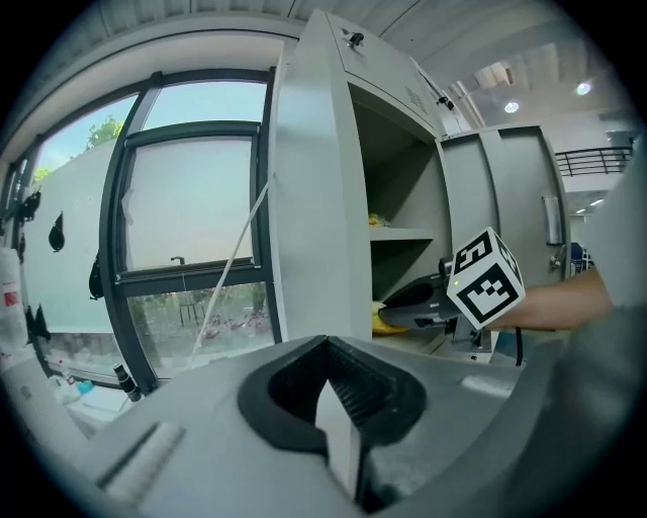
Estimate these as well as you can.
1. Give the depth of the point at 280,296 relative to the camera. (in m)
The point at 280,296 appears at a camera distance of 0.672 m.
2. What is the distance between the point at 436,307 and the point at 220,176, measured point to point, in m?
As the crow flies, the point at 436,307 to the point at 220,176 is 1.004 m.
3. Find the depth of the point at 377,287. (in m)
As far as I can tell, the point at 377,287 is 0.497 m from the camera.
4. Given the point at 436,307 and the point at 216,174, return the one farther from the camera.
Given the point at 436,307 and the point at 216,174, the farther one from the lens is the point at 216,174.
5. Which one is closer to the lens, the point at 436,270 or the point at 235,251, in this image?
When the point at 436,270 and the point at 235,251 are compared by distance to the camera, the closer is the point at 436,270.
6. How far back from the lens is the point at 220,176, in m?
The estimated depth of the point at 220,176 from the camera is 0.668 m.
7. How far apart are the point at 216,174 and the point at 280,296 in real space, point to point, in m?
The straight-line distance between the point at 216,174 and the point at 280,296 is 0.738 m.
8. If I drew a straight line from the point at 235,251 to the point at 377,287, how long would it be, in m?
The distance from the point at 235,251 to the point at 377,287 is 0.486 m.
